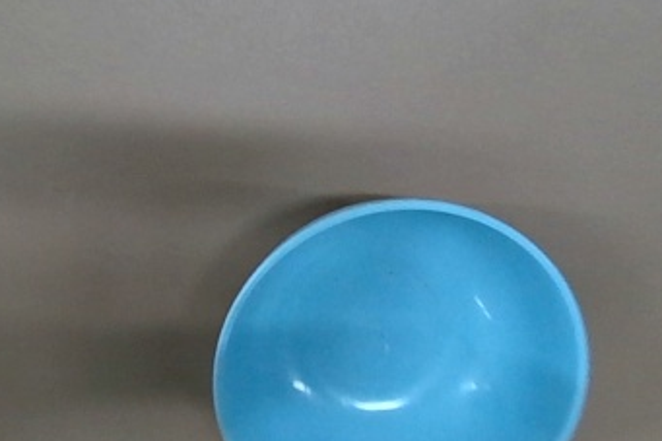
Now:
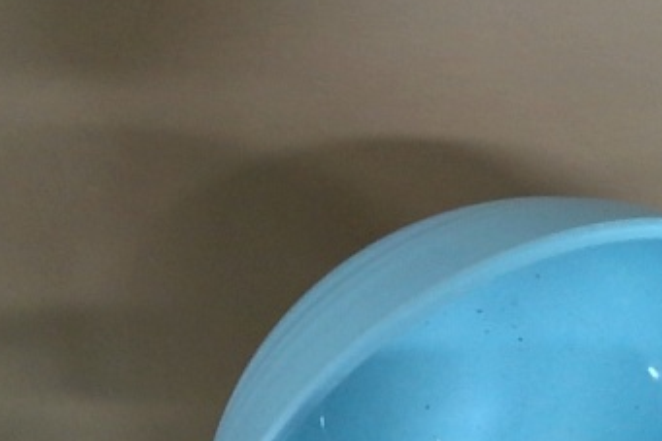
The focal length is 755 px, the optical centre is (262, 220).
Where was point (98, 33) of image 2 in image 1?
[209, 189]
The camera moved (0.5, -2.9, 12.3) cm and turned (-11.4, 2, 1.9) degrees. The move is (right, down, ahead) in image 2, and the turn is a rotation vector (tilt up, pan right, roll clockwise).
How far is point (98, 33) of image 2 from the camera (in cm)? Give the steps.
Match in image 1: (209, 189)
Lens distortion: small
Corrected for the turn = (209, 189) rotated by (11.4, -2, -1.9) degrees = (177, 37)
Parallax in x = 177 − 98 = 79 px
Pixels from centre = 177 − 262 = -85 px
Depth = (focal length × move right − pixels from centre × move ahead) ÷ parallax = (755 × 0.5 − (-85) × 12.3) ÷ 79 = (377.5 − (-1045.5)) ÷ 79 = 1423 ÷ 79 = 18.0 cm
